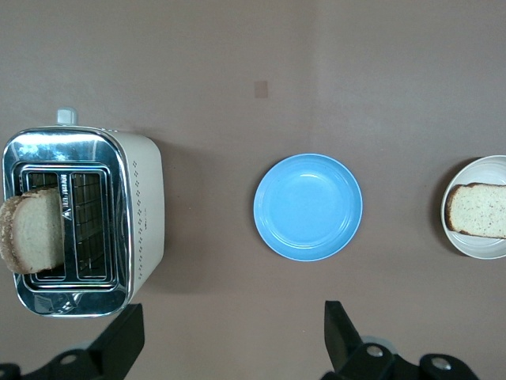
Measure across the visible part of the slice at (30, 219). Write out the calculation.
Physical size: about 9.6 cm
Edges: (29, 191), (33, 272)
Size in pixels = sqrt((33 - 29)^2 + (272 - 191)^2) = 81 px
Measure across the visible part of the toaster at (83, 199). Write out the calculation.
Physical size: about 24.8 cm
Edges: (80, 126), (89, 316)
Size in pixels = sqrt((89 - 80)^2 + (316 - 126)^2) = 190 px
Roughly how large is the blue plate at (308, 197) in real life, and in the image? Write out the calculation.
Physical size: about 19.8 cm
Edges: (254, 207), (362, 207)
Size in pixels = 362 - 254 = 108 px
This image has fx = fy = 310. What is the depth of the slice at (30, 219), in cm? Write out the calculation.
Distance from the camera = focal length * physical size / size in pixels = 310 * 9.6 / 81 = 36.7 cm
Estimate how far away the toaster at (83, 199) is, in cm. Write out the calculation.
Distance from the camera = focal length * physical size / size in pixels = 310 * 24.8 / 190 = 40.5 cm
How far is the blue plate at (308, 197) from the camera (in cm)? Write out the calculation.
Distance from the camera = focal length * physical size / size in pixels = 310 * 19.8 / 108 = 56.8 cm
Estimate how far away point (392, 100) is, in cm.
55.5
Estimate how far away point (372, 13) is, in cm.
53.1
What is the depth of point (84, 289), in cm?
39.6
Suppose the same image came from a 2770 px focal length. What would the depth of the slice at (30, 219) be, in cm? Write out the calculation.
Distance from the camera = focal length * physical size / size in pixels = 2770 * 9.6 / 81 = 328.3 cm
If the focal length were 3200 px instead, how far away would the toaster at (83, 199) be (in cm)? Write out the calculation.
Distance from the camera = focal length * physical size / size in pixels = 3200 * 24.8 / 190 = 417.7 cm
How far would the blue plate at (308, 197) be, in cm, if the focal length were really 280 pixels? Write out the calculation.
Distance from the camera = focal length * physical size / size in pixels = 280 * 19.8 / 108 = 51.3 cm
